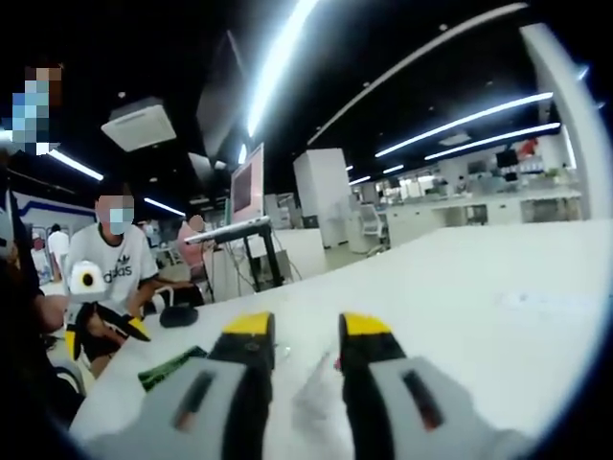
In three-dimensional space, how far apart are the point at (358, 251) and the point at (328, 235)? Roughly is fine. 95 centimeters
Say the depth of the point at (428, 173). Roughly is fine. 411 centimeters
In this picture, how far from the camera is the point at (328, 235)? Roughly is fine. 435 centimeters
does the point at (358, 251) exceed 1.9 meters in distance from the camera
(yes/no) yes
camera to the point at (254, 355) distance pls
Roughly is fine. 6 centimeters
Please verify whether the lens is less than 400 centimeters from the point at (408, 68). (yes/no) yes
